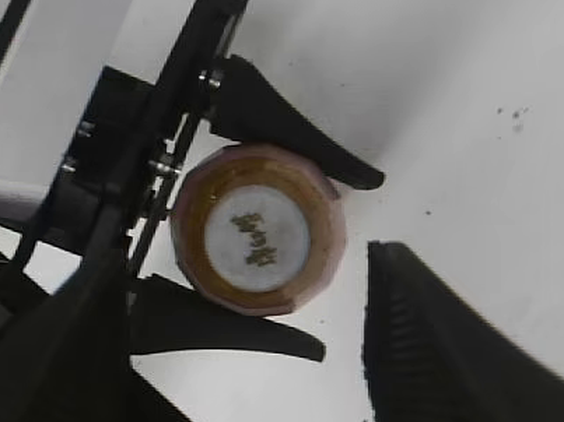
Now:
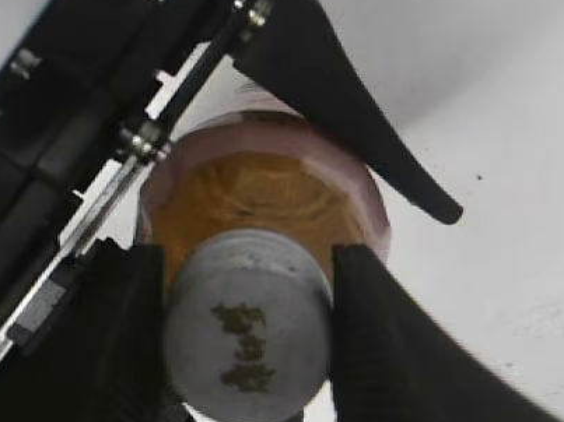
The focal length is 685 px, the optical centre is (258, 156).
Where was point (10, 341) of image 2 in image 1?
hidden
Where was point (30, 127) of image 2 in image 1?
[97, 165]
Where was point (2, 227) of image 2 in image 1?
[83, 243]
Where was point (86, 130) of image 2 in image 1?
[130, 161]
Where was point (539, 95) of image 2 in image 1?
[457, 139]
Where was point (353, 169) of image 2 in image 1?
[302, 171]
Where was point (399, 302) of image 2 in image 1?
on the gripper
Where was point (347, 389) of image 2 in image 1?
on the gripper
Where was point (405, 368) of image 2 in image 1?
on the gripper
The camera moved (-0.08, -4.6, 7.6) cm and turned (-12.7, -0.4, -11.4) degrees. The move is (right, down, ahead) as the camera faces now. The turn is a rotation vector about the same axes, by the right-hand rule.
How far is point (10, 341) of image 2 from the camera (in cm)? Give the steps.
Same point in image 1: hidden, so can't triangulate
Depth by eye ≈ 16.1 cm
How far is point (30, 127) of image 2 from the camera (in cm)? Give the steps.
Same point in image 1: (97, 165)
Lens distortion: small
Without the rotation = (97, 165) rotated by (12.7, 0.4, 11.4) degrees = (115, -21)
Parallax in y = -21 − 127 = -148 px
Pixels from centre = -21 − 156 = -177 px
Depth = (focal length × move down − pixels from centre × move ahead) ÷ parallax = (685 × (-4.6) − (-177) × 7.6) ÷ (-148) = (-3151 − (-1345.2)) ÷ (-148) = -1805.8 ÷ (-148) = 12.2 cm
